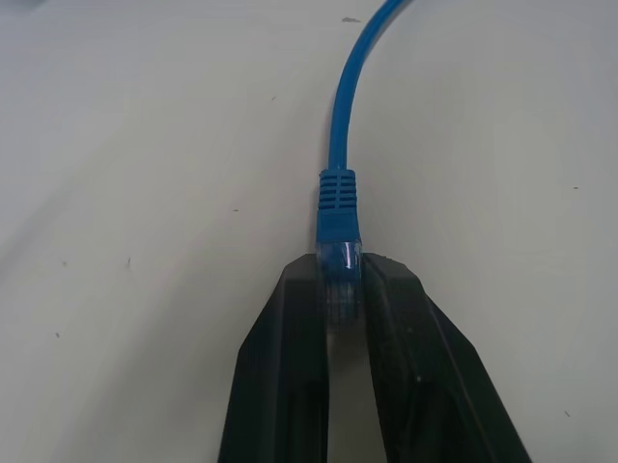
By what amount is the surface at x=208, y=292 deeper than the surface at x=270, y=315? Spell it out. thirty-three millimetres
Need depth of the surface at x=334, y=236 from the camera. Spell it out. ninety-three millimetres
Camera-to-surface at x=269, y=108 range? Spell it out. one hundred twenty-seven millimetres
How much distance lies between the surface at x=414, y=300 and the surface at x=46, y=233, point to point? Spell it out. one hundred nine millimetres
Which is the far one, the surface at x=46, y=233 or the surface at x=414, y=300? the surface at x=46, y=233
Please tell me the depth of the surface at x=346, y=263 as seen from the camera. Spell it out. ninety-one millimetres
